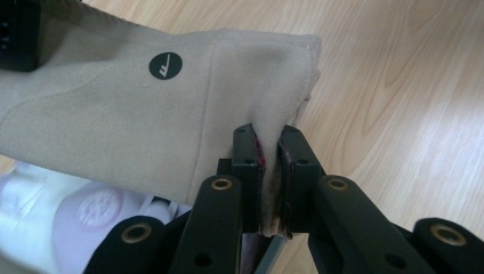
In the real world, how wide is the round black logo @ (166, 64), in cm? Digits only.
2.1
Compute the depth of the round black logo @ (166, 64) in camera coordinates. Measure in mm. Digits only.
147
